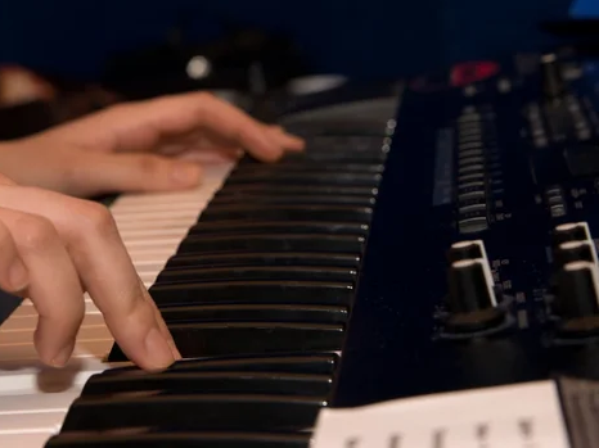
Q: How wide does the black key @ (196, 412) measure in centimetres?
A: I'd say 1 centimeter.
Q: how long the black key @ (196, 412) in real life
(Unit: centimetres)
A: around 8 centimeters
Q: Find the distance between the black key @ (196, 412) and the camera. (Unit: centimetres)
A: Somewhere near 58 centimeters.
